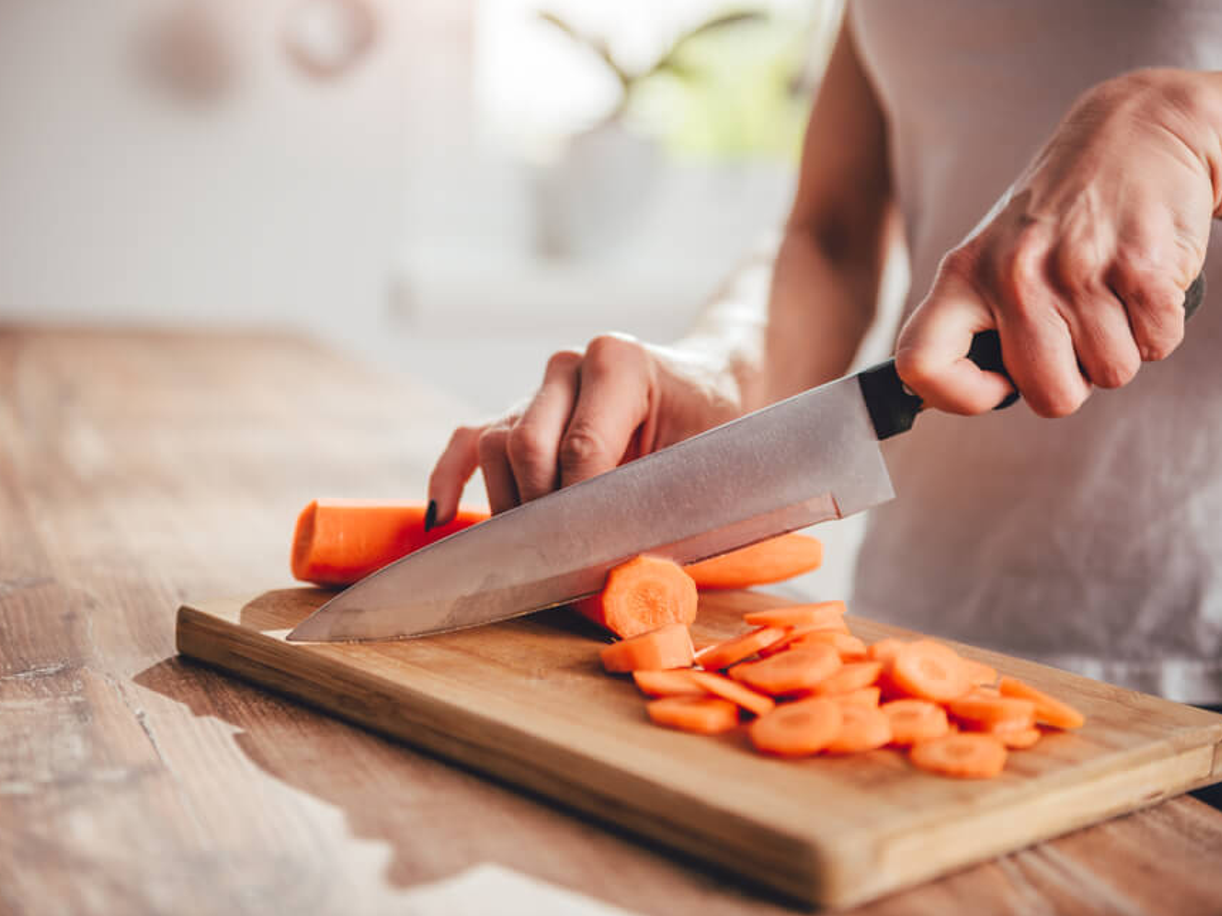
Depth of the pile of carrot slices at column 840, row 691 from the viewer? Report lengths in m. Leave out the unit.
0.586
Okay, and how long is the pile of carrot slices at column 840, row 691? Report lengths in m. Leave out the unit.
0.144
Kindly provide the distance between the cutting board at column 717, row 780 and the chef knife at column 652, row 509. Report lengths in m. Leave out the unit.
0.136
